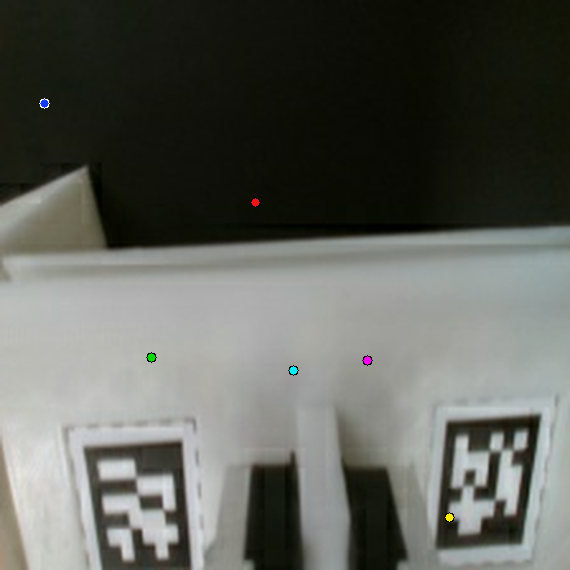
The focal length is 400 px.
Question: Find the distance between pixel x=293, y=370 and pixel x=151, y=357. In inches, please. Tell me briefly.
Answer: Just about 1.5 inches.

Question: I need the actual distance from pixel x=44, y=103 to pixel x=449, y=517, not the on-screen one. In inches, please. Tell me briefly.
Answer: Best guess: 5.6 inches.

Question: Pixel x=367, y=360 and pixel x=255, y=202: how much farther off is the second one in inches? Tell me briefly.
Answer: Looks like 1.1 inches.

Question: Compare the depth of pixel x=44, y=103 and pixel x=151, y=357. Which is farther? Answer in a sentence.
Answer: Pixel x=44, y=103, it's more distant.

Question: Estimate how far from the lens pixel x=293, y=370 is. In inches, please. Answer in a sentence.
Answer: Pixel x=293, y=370 sits about 4.2 inches away.

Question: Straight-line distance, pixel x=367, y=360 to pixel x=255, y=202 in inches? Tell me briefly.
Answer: About 2.0 inches.

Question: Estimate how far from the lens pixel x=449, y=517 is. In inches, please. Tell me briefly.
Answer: Maybe 4.7 inches.

